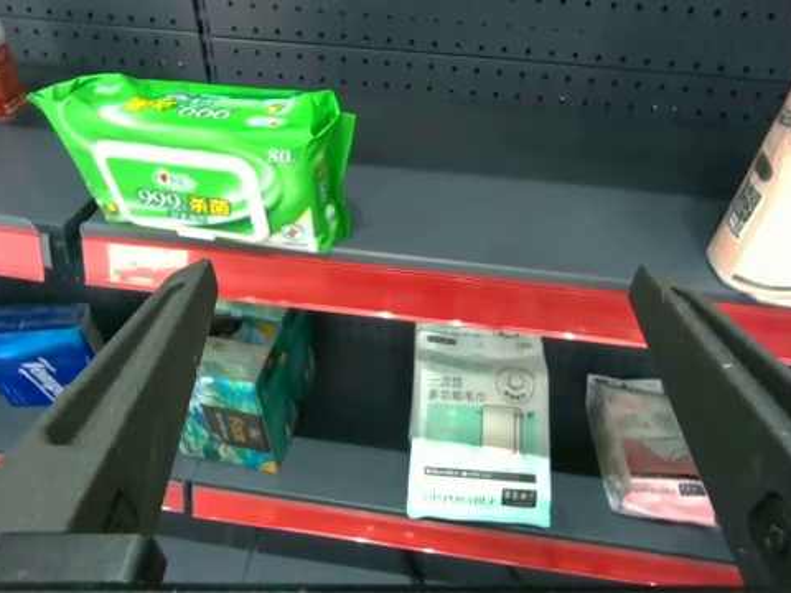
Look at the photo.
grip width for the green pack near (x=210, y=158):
99 mm
